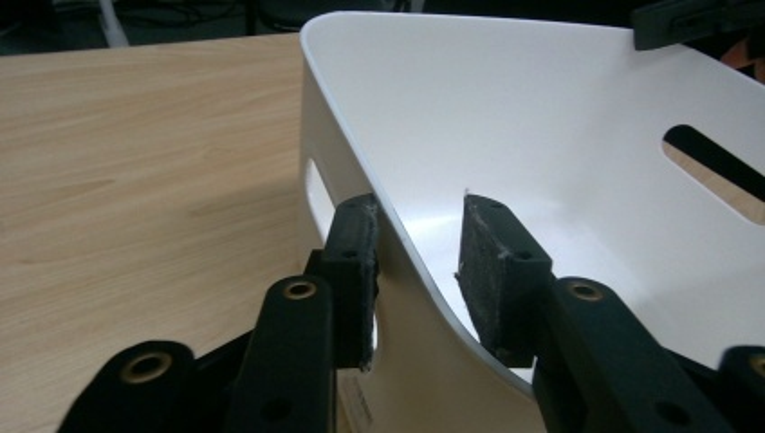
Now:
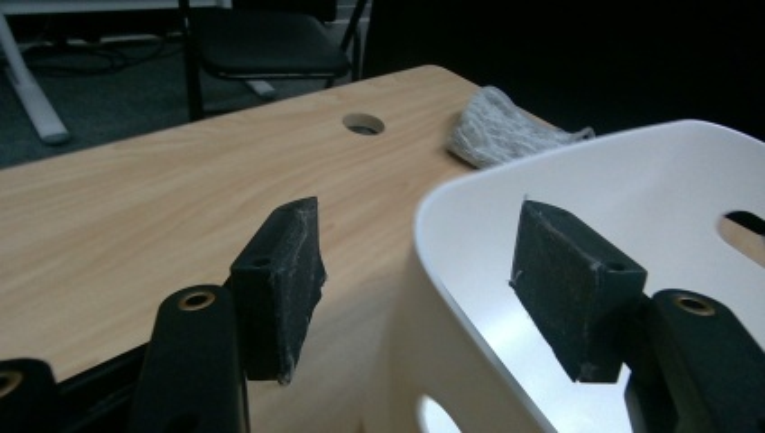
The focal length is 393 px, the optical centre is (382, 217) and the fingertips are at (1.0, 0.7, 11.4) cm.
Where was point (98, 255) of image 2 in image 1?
[129, 116]
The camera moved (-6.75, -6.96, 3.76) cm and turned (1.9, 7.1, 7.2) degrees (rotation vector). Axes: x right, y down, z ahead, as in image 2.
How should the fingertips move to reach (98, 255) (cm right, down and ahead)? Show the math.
Match in image 1: (129, 116)
Lens distortion: small
With the camera's turn undone = (129, 116) rotated by (-1.9, -7.1, -7.2) degrees = (45, 159)
Parallax in y = 159 - 255 = -96 px
Pixels from centre = 159 - 217 = -58 px
Depth = (focal length * move down - pixels from centre * move ahead) / parallax = (393 * (-6.96) - (-58) * 3.76) / (-96) = (-2735.28 - (-218.08)) / (-96) = -2517.2 / (-96) = 26.2 cm
Right of the camera ~ -19.2 cm
Down from the camera ~ 2.6 cm
From the fingertips = (right, down, depth) - fingertips = (-19.2, 2.6, 26.2) - (1.0, 0.7, 11.4) = (-20.2, 1.9, 14.8) cm
Is that point where the fingertips would close? no
